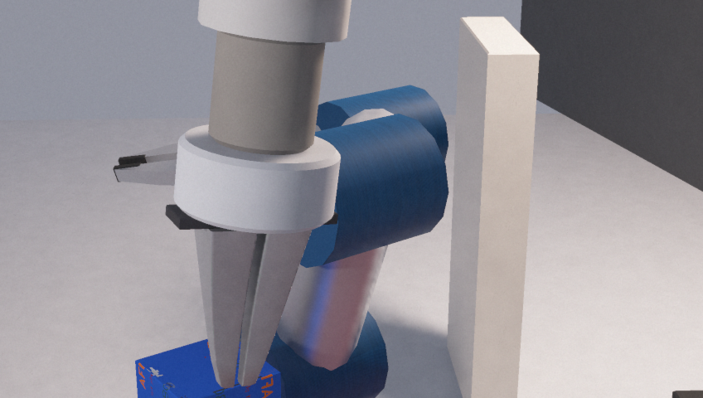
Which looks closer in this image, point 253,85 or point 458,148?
point 253,85

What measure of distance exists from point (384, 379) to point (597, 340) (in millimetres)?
2344

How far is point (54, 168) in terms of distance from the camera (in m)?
4.58

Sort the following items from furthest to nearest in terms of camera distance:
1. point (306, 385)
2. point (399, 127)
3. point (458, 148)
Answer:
point (458, 148)
point (306, 385)
point (399, 127)

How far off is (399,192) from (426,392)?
216.4 cm

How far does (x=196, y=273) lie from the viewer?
3.62 m

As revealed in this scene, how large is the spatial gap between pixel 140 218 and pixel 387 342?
1.28 metres

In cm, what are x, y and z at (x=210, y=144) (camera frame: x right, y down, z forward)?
(-6.9, -2.6, 54.9)

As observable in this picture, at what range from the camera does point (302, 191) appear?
0.54m

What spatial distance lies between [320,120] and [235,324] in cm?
52.7

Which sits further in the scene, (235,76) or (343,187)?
(343,187)

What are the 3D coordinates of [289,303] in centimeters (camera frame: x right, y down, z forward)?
(-4.9, 8.3, 89.4)

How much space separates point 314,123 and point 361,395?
1.477ft

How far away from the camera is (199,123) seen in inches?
204.95

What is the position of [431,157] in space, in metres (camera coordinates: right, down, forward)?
(0.060, -0.031, 0.844)

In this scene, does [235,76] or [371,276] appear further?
[371,276]

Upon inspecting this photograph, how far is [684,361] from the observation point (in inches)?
121.58

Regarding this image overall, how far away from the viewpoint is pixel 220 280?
56.8cm

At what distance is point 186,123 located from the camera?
17.034ft

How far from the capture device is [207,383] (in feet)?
2.52

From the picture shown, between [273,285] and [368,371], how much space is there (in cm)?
38.3

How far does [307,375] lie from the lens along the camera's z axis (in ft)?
2.99

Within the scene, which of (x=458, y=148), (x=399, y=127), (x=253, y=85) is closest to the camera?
(x=253, y=85)
